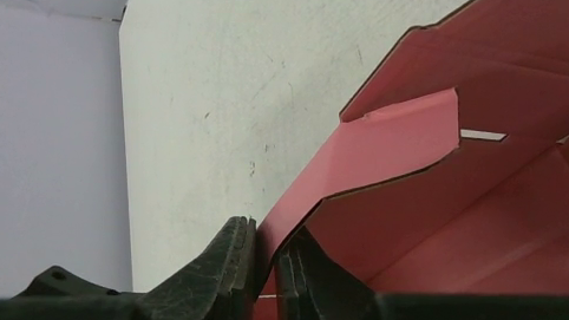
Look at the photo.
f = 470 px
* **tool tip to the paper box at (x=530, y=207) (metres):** 0.084
